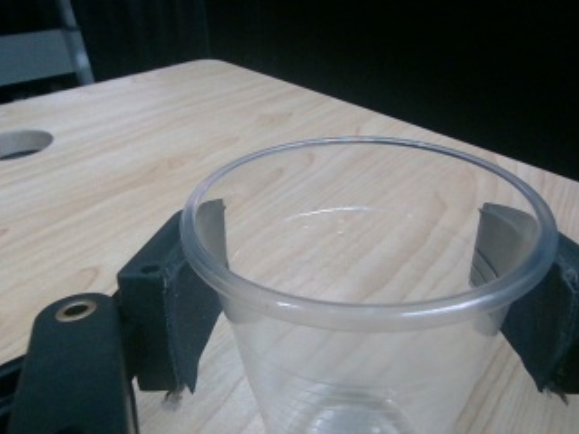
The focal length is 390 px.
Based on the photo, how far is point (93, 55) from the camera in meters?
1.96

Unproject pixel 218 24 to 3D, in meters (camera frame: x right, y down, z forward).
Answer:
(-0.232, -0.631, 1.292)

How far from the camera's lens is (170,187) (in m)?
0.26

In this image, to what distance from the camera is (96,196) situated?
9.76 inches

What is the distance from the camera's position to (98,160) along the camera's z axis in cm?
28.5

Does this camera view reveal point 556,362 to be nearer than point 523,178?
Yes

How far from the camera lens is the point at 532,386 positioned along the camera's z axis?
14.9 centimetres

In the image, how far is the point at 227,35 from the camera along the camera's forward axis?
130.1 centimetres

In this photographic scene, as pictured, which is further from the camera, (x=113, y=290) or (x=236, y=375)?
(x=113, y=290)

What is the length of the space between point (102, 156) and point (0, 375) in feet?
0.82

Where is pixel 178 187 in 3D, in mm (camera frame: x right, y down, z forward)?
(-72, -19, 258)

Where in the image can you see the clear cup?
(366, 290)

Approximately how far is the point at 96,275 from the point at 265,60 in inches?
49.62

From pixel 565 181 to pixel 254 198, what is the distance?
284 mm

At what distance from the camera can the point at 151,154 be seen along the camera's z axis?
11.52 inches

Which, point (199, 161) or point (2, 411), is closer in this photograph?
point (2, 411)

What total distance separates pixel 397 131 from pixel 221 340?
0.24 m

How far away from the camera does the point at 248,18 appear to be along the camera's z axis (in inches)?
49.53
